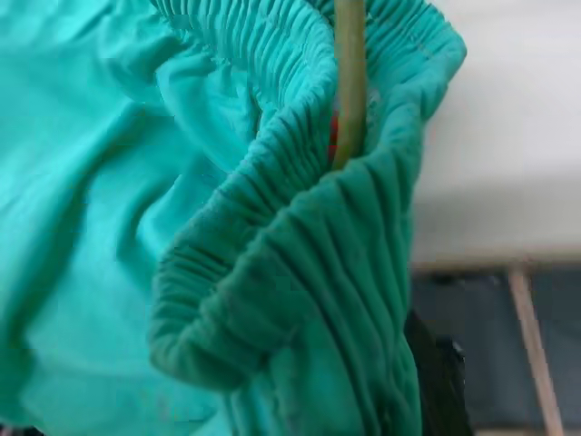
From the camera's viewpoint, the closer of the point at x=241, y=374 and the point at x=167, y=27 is the point at x=241, y=374.
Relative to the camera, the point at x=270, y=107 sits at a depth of ten centimetres.
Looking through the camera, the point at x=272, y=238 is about six centimetres away.
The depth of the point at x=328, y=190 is six centimetres.
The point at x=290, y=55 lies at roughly nine centimetres from the camera.
